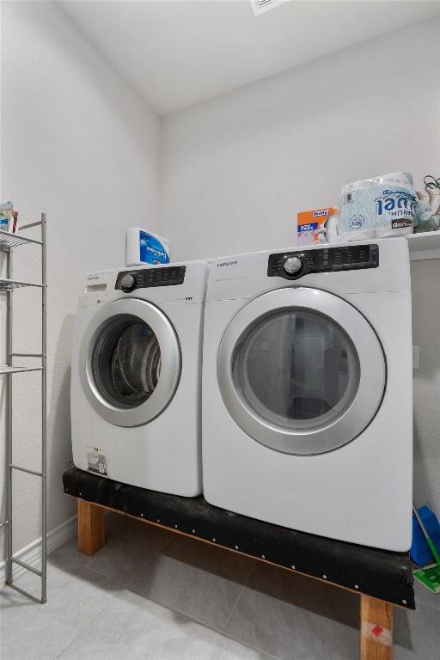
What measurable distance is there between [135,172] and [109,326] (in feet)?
3.72

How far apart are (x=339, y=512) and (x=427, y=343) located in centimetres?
92

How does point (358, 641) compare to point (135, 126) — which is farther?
point (135, 126)

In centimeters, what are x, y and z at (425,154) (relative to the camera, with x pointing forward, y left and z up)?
(147, -96, 82)

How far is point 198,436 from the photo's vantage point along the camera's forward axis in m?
1.07

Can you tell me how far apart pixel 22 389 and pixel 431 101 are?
2.19 metres

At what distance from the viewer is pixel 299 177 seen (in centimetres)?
175

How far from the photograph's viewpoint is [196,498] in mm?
1091

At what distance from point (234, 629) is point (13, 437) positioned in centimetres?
101

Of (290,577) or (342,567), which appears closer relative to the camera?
(342,567)

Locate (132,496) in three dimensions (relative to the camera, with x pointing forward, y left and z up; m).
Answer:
(1.14, 0.31, -0.60)

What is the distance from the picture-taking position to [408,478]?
80cm

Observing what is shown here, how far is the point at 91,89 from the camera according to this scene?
162 cm

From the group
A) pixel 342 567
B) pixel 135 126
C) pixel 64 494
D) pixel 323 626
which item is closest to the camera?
pixel 342 567

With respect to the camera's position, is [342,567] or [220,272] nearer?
[342,567]

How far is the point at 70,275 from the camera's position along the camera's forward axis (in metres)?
1.48

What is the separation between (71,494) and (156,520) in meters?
0.42

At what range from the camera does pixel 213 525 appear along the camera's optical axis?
3.27ft

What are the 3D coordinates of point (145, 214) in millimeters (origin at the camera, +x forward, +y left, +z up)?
(2002, 470, 731)

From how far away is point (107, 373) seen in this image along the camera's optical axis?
1332 millimetres

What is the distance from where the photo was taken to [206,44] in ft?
5.35

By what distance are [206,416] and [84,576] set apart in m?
0.81

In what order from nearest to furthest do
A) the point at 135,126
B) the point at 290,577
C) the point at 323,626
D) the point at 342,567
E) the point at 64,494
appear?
the point at 342,567
the point at 323,626
the point at 290,577
the point at 64,494
the point at 135,126
